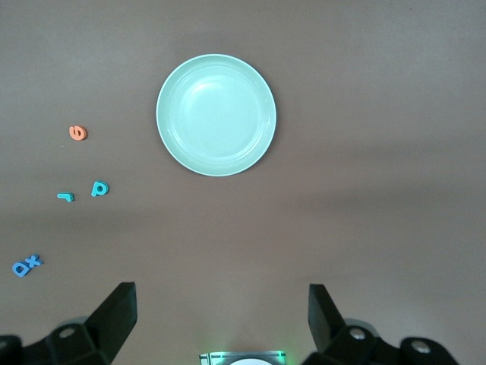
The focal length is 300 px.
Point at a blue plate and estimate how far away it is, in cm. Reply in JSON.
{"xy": [216, 113], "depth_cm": 50.4}
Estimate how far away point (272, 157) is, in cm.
52.9
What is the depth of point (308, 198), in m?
0.552
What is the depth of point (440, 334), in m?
0.644
